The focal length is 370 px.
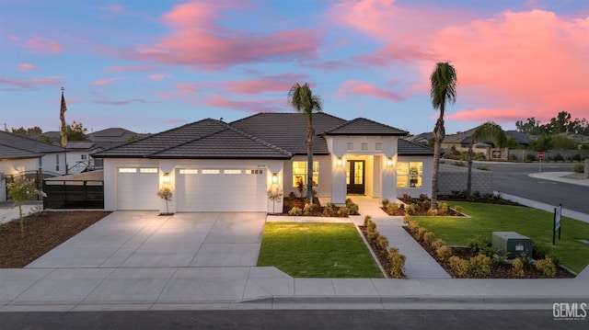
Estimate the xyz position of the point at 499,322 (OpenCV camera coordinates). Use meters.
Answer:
(4.25, 3.26, 7.74)

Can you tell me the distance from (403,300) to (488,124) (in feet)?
57.5

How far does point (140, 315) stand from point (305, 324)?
3.49 metres

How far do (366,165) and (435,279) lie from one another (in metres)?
14.7

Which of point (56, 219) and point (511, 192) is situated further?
point (511, 192)

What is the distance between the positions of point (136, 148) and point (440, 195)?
18732mm

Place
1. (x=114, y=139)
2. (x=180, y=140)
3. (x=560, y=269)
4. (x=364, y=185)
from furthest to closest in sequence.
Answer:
(x=114, y=139) → (x=364, y=185) → (x=180, y=140) → (x=560, y=269)

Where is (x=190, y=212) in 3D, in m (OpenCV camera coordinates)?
(-5.09, 2.35, 18.34)

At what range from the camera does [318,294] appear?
876 centimetres

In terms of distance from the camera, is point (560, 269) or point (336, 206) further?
point (336, 206)

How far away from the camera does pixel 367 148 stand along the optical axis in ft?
68.3

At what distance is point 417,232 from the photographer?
1407 centimetres

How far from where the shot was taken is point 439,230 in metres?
15.3

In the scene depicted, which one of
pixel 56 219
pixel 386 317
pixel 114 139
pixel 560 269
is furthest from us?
pixel 114 139

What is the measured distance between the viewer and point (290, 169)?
898 inches

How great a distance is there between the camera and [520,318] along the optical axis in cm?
790

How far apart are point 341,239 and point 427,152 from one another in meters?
12.0

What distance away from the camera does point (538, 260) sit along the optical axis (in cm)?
1041

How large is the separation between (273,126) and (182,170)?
878 cm

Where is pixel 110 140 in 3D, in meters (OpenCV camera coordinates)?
(-32.69, -4.42, 66.44)

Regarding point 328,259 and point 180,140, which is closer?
point 328,259

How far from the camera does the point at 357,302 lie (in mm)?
8594

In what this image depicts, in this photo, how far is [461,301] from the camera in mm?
8641
